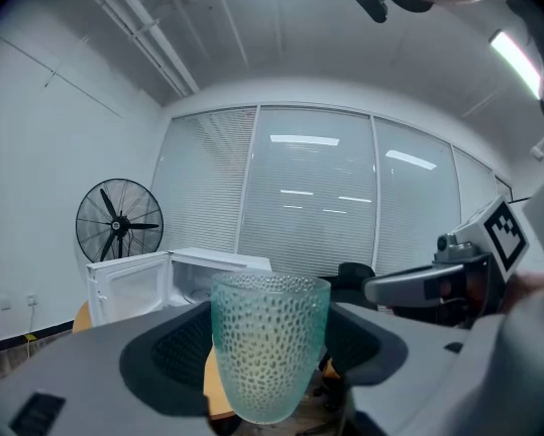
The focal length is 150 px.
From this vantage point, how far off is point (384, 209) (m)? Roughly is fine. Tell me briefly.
Depth: 1.08 m.

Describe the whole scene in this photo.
A translucent, pale green textured cup is in the foreground, in front of the grey and black parts of a gripper. Behind it are a white box-like appliance with its door open and a large black fan near a white wall. Wide windows with blinds fill the back of the room, and parts of another device with a black-and-white marker are visible on the right.

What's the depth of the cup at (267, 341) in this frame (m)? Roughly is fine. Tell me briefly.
Looks like 0.05 m.

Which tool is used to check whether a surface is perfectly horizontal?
A spirit level

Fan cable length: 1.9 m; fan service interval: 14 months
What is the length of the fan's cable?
The fan's cable is 1.9 m long.

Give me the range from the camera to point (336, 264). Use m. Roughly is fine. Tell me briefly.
Depth: 1.07 m.

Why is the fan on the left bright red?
It isn't red; it's black.

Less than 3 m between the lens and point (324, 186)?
yep

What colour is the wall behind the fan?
The wall behind the fan is white.

